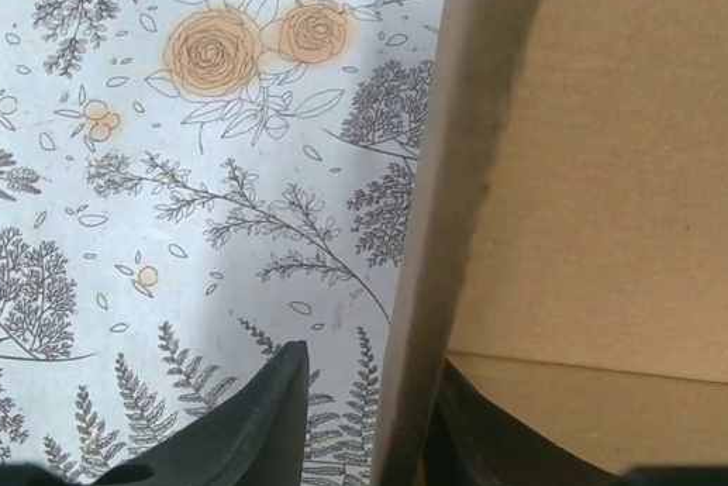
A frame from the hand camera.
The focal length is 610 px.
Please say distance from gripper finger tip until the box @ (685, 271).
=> Something like 8.1 cm.
